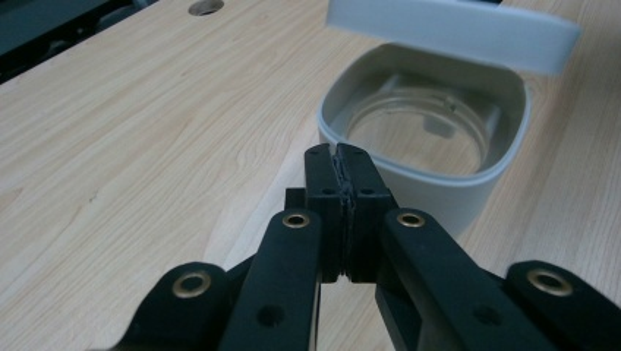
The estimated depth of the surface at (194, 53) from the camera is 0.364 metres.
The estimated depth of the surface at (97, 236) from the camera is 0.227 metres.
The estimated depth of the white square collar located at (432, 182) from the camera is 0.153 metres.
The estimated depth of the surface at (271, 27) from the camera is 0.385 metres.
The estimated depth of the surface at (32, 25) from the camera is 1.352 metres.
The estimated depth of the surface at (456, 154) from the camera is 0.238 metres.
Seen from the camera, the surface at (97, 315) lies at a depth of 0.192 metres.
